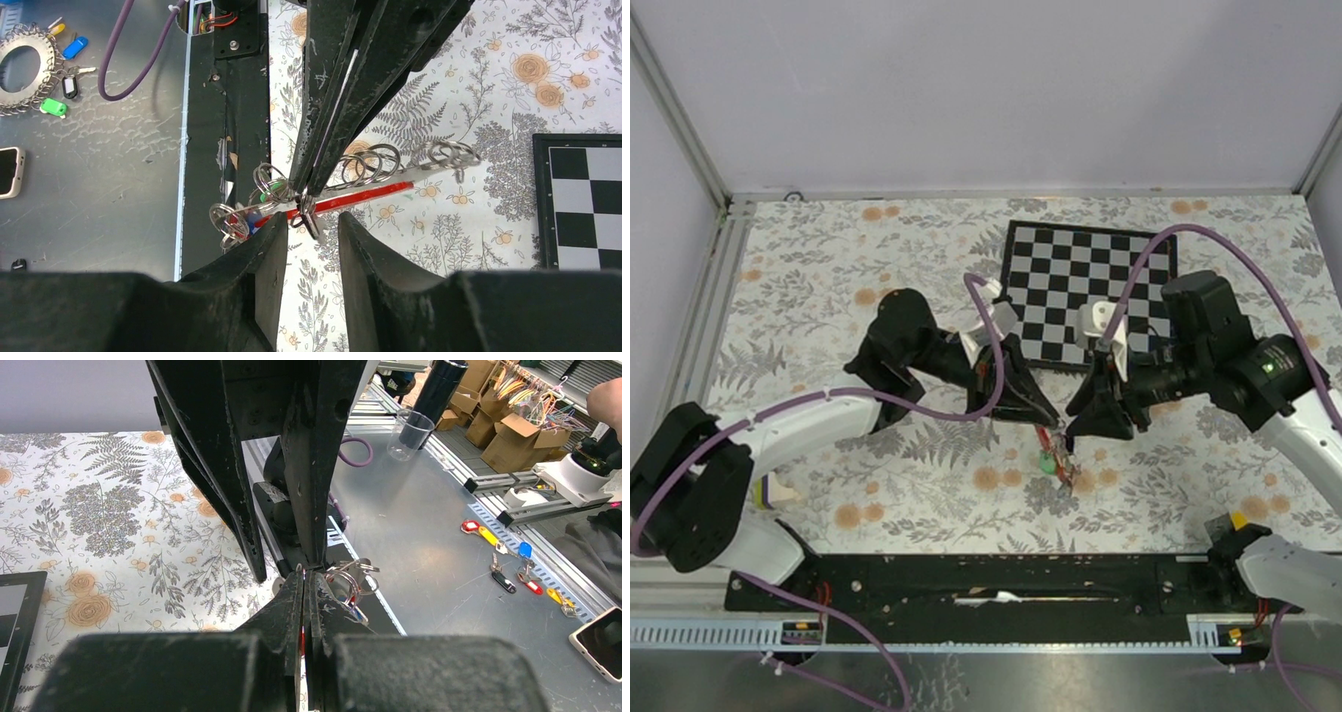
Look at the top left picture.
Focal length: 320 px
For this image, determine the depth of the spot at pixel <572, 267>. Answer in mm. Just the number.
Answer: 317
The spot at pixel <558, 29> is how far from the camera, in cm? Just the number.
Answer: 39.4
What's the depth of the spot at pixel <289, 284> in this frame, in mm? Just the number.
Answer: 382
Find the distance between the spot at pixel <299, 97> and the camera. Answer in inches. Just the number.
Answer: 17.1
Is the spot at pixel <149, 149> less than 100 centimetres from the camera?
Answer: Yes
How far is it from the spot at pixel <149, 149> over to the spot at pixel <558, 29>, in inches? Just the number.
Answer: 22.3
